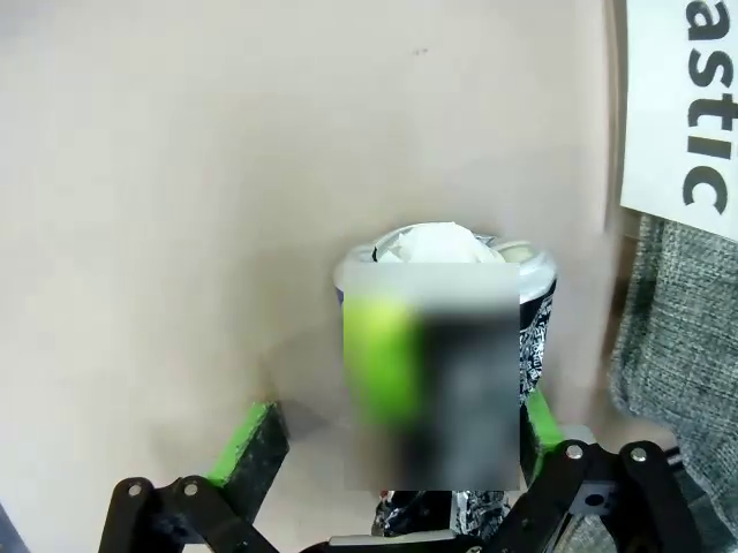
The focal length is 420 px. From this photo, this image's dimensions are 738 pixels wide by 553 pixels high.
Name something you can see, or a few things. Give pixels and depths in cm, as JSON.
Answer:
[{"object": "can", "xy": [533, 277], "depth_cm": 9.9}]

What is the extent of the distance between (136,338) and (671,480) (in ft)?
0.54

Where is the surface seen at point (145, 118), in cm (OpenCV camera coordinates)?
(-7.0, -5.2, 11.1)

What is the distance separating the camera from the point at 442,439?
10.2 cm

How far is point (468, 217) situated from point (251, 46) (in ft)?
0.28

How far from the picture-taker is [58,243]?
11.7 cm

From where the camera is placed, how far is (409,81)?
11.6cm

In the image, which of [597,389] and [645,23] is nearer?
[645,23]

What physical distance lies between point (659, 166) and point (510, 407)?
9.1cm

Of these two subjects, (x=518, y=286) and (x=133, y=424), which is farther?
(x=133, y=424)

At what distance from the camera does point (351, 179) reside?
0.402 ft

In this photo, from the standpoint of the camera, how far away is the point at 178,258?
12.4 cm

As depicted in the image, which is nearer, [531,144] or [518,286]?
[518,286]

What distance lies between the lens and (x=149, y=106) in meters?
0.11

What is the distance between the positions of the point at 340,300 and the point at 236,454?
2.21 inches

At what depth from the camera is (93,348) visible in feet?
0.42

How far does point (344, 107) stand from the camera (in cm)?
11.6

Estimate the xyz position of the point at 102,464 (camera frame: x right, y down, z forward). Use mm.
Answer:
(-116, 79, 143)
